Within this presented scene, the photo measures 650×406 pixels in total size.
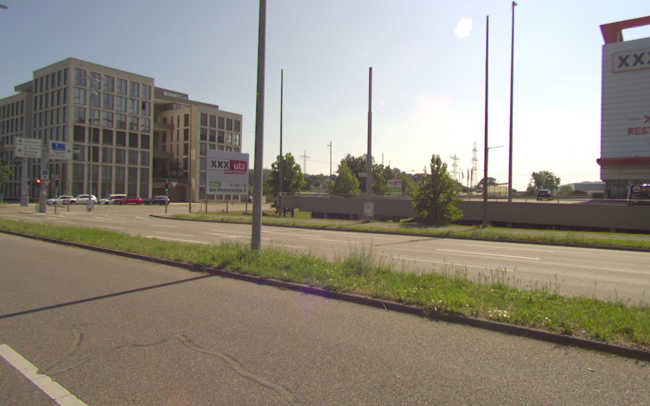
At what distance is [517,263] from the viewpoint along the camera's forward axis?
10.2 metres

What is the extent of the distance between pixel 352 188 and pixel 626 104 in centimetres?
4470

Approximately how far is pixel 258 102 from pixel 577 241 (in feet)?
44.2

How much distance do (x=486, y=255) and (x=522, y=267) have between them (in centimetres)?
273

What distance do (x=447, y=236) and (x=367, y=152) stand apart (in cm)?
966

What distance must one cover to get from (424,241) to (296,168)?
131 feet

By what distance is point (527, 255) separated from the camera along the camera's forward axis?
12405mm

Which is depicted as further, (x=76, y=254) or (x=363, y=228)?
(x=363, y=228)

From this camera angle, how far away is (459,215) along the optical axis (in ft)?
83.1

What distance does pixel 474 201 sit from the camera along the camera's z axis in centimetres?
2891

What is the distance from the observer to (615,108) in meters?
67.6

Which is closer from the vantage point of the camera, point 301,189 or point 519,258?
point 519,258

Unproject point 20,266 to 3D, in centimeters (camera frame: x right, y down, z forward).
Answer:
(-636, 129, 895)

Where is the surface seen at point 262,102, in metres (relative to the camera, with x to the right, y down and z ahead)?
(-1.22, -1.92, 8.35)

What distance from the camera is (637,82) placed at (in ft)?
216

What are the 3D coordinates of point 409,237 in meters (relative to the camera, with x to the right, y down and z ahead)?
(3.87, 1.54, 19.69)

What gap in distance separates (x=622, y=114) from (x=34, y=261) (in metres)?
79.8

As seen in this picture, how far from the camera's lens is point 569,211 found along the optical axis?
83.7ft

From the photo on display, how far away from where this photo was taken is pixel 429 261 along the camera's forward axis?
10.4m

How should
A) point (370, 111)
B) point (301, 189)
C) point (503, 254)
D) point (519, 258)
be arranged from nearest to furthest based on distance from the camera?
point (519, 258), point (503, 254), point (370, 111), point (301, 189)

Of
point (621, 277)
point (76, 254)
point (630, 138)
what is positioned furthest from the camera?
point (630, 138)

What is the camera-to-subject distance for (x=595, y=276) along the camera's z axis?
847 centimetres

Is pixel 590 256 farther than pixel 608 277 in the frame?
Yes
